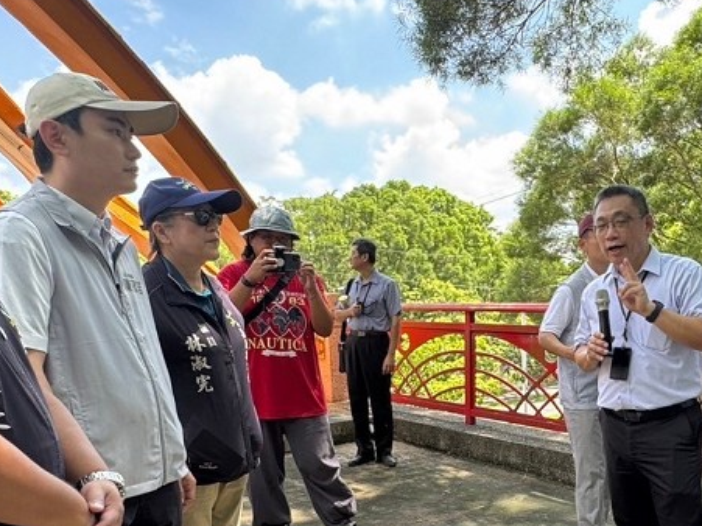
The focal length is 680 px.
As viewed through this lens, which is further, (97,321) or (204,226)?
(204,226)

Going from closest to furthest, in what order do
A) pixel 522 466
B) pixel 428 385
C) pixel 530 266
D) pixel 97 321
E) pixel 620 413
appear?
pixel 97 321 → pixel 620 413 → pixel 522 466 → pixel 428 385 → pixel 530 266

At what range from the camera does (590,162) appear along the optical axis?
17.2 metres

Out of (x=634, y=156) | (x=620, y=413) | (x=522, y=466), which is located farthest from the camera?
(x=634, y=156)

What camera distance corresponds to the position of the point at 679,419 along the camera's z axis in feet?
7.22

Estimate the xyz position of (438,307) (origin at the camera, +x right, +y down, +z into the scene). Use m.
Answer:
(0.85, 0.43, 6.31)

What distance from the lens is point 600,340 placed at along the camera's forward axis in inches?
95.9

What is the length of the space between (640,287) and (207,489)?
163 centimetres

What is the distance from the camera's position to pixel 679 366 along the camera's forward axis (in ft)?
7.35

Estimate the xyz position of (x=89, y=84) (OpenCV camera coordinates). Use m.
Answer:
(-0.63, -0.44, 1.94)

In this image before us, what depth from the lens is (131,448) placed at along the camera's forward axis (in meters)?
1.81

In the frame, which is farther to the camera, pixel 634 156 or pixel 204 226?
pixel 634 156

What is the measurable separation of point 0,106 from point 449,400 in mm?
5891

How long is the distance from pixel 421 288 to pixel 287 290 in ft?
125

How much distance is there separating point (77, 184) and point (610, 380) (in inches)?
72.8

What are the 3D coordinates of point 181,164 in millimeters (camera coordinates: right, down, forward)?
(-1747, -1046, 8130)

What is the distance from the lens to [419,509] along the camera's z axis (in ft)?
14.0

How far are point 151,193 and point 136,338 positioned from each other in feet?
2.30

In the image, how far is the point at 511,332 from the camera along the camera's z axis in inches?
214

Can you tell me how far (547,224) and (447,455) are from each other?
13688 millimetres

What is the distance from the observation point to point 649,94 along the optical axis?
50.4 feet

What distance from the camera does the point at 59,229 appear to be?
1878 mm

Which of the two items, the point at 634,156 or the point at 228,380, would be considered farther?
the point at 634,156
